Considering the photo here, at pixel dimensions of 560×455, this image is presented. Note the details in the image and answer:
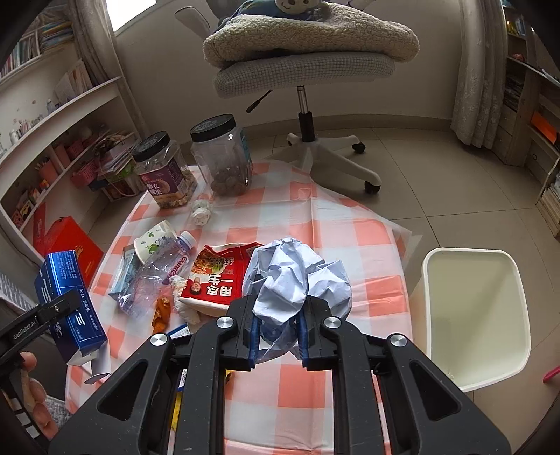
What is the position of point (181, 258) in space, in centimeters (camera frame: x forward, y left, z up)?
(32.8, 16.2, -4.9)

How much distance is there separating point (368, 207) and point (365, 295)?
0.524 metres

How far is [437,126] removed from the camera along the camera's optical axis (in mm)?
1021

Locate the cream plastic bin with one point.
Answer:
[472, 315]

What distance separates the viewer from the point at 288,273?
9.4 centimetres

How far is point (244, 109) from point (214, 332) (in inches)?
50.99

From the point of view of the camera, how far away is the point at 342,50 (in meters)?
0.357

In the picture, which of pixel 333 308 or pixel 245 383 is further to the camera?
pixel 245 383

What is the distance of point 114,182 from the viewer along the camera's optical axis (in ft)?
3.398

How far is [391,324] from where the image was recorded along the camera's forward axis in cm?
22.7

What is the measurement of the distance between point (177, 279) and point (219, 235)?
0.384 ft

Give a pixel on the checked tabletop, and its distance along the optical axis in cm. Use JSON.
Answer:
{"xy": [350, 245], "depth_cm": 31.9}

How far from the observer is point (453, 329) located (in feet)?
1.041

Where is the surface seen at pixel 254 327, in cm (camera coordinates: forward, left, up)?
(8.0, 1.0, -4.0)

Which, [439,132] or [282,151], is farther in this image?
[439,132]

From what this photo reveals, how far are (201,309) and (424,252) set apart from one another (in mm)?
624

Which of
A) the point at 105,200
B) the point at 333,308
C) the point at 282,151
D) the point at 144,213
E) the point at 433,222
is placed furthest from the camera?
the point at 105,200

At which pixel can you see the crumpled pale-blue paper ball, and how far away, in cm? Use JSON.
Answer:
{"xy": [298, 276], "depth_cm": 9.8}

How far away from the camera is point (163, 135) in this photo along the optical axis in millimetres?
384

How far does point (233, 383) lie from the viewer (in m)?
0.213
